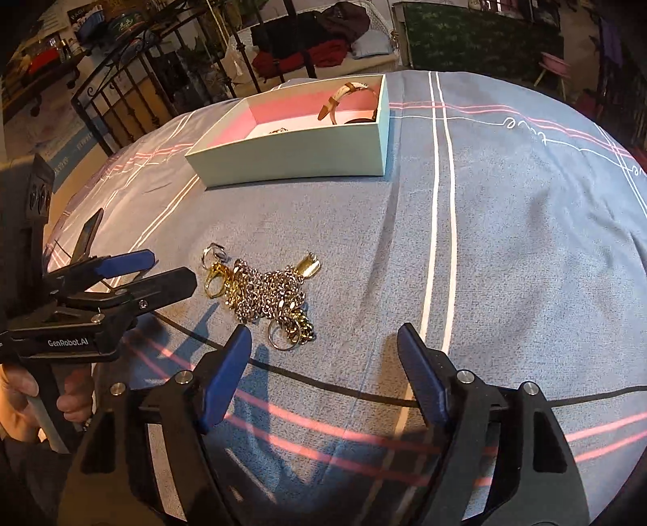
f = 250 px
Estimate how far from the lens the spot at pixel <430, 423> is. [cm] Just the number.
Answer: 6.2
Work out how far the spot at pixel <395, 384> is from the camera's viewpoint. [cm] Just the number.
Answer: 10.1
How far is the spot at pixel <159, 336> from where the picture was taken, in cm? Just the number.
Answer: 14.7
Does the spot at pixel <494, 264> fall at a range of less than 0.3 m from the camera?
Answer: Yes.
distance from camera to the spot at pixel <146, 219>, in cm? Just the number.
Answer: 27.5
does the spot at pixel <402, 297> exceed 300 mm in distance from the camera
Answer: No.
